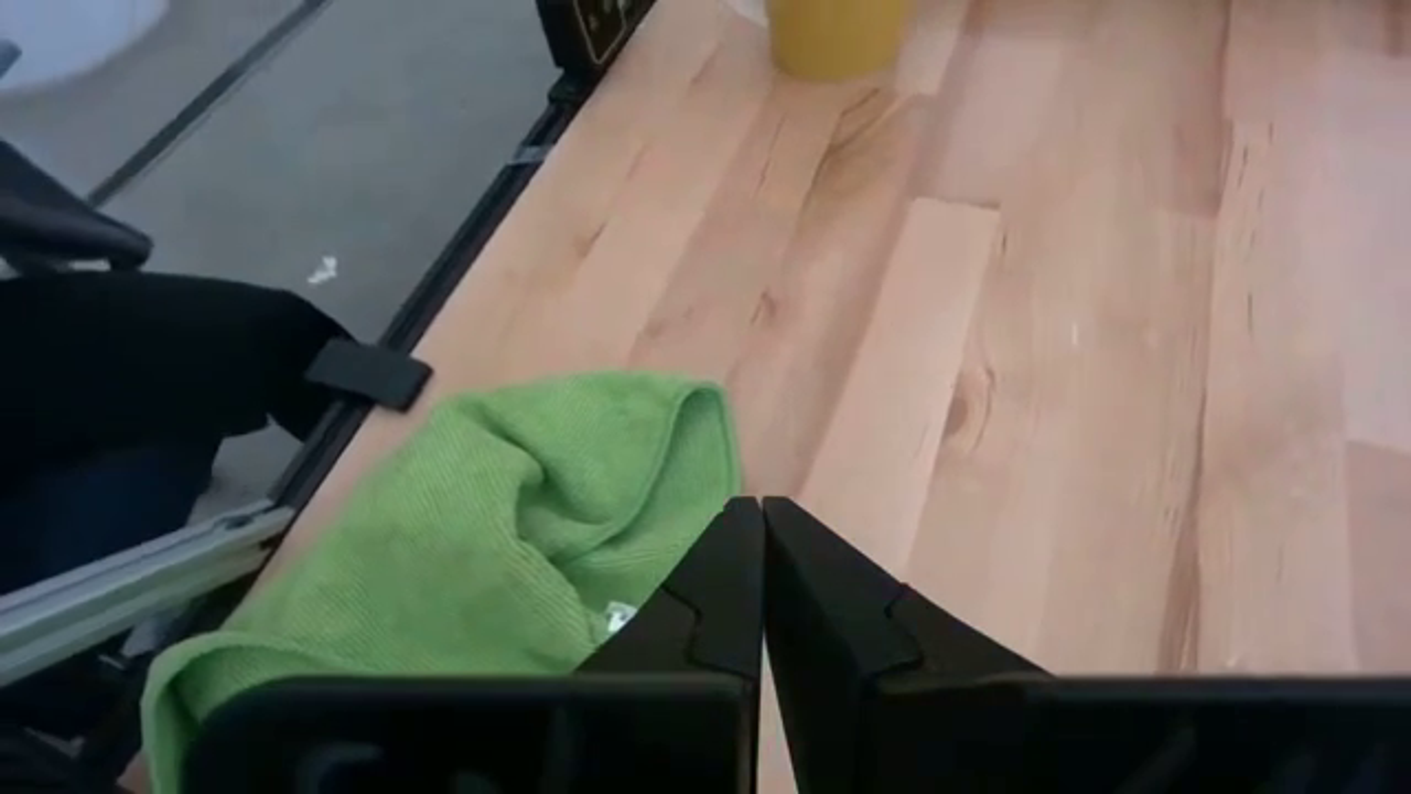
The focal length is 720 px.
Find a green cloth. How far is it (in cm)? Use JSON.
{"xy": [525, 519], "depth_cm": 25.8}
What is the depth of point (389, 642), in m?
0.23
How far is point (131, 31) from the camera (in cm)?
206.0
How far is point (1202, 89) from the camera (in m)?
0.37
